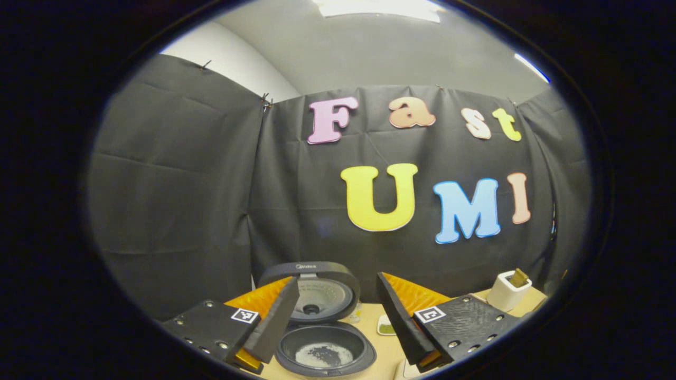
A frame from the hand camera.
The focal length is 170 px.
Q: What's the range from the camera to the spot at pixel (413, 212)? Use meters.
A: 0.681
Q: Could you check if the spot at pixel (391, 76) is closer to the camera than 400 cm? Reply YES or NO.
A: YES
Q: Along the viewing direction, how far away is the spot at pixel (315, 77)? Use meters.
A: 2.319
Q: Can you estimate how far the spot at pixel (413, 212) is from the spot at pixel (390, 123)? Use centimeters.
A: 54.0
